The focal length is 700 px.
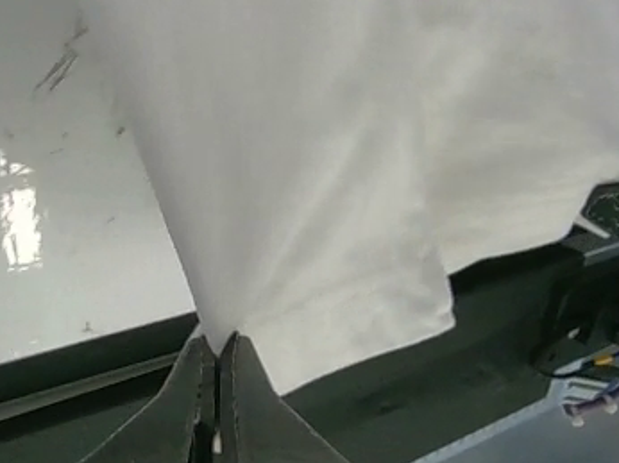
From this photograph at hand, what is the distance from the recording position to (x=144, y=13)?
7.78 inches

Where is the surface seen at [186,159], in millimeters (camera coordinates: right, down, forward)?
(-37, -22, 210)

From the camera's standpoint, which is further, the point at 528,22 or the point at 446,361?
the point at 446,361

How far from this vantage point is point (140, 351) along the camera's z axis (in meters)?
0.264

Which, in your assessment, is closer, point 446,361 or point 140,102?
point 140,102

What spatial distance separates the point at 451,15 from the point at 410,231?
0.081 metres

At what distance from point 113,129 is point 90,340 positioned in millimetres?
79

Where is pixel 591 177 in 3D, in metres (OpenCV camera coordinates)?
(0.104, -0.020, 0.276)

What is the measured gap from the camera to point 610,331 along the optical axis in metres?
0.492

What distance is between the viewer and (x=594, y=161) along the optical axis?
0.276 meters

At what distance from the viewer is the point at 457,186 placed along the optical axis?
26.1 cm

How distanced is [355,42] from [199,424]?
0.165m

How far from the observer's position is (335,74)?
0.228 m

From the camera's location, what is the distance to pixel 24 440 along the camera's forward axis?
244mm

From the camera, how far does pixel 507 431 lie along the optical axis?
49.6cm

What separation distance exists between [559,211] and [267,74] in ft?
0.425

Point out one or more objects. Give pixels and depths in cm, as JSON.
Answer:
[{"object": "cloth", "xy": [358, 102], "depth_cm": 23.3}]

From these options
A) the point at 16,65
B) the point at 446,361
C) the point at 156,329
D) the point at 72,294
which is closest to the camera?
the point at 16,65
